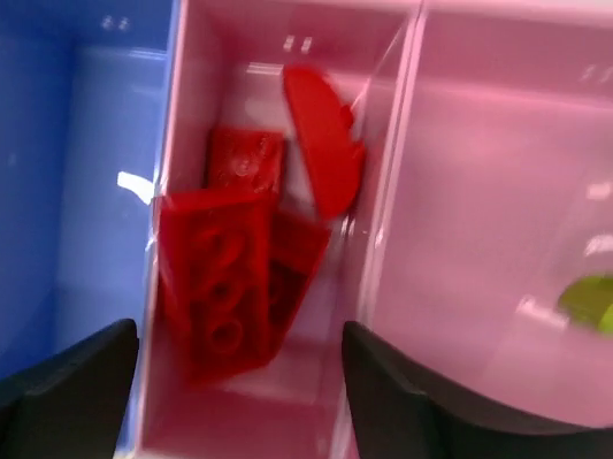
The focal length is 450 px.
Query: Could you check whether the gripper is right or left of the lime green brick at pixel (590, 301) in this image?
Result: Left
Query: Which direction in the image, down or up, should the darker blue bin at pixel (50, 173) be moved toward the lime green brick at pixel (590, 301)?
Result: Down
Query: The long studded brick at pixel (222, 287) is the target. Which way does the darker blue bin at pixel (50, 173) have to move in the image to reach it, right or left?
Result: Right
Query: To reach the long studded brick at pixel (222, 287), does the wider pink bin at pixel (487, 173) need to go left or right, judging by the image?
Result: Left
